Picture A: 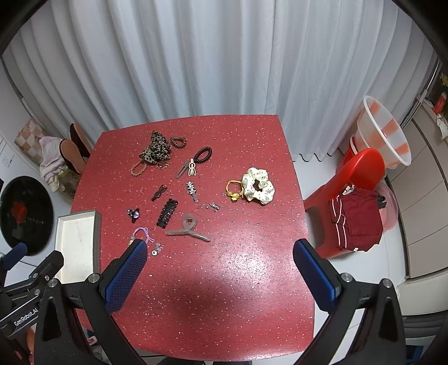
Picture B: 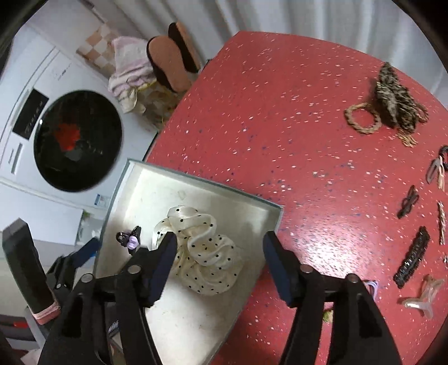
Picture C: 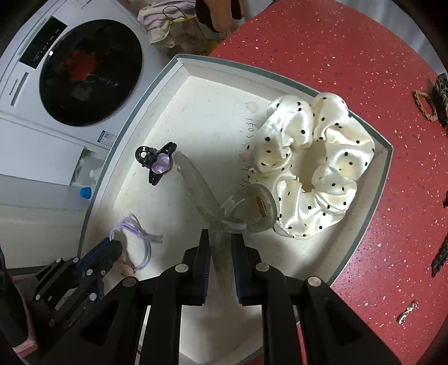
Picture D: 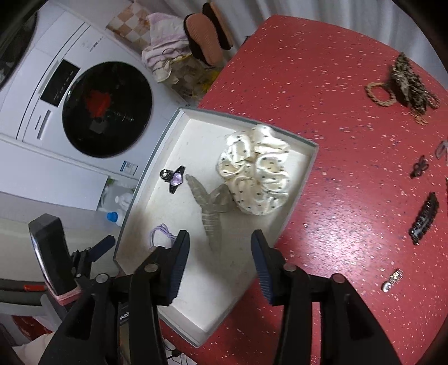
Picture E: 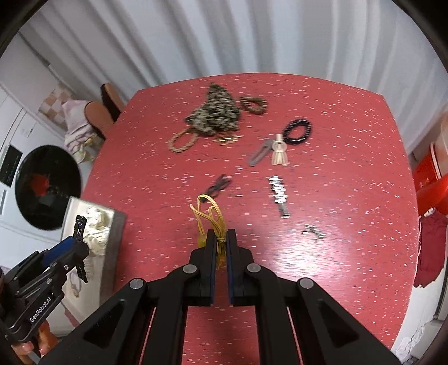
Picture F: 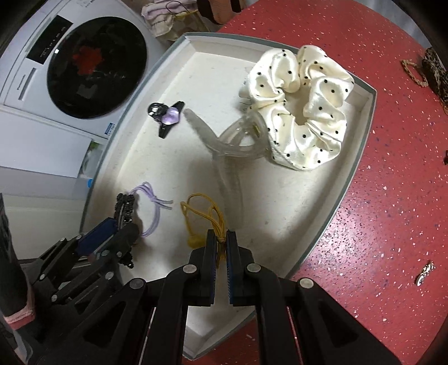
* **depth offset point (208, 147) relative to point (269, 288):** 85 mm
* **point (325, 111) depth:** 86 mm
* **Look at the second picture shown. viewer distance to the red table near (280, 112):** 200 mm
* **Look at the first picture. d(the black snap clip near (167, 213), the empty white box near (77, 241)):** 338 mm
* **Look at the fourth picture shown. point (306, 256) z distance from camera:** 170 mm
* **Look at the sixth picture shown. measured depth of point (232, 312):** 133 mm
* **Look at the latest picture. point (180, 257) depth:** 152 mm
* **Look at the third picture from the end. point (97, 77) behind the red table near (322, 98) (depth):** 302 mm
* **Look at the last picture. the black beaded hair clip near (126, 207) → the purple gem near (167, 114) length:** 101 mm
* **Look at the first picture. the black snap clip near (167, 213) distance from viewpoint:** 427 mm
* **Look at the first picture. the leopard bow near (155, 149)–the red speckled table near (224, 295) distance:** 442 mm
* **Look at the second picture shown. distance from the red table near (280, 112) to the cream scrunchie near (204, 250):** 189 mm
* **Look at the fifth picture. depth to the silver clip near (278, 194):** 232 mm
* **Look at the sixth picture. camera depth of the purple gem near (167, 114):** 147 mm
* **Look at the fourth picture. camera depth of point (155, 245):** 255 mm
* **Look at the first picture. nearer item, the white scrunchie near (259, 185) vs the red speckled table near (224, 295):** The red speckled table
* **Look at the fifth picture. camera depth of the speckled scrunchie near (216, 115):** 277 mm
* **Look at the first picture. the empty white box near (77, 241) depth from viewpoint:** 393 mm
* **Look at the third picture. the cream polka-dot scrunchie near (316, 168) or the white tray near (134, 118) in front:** The cream polka-dot scrunchie
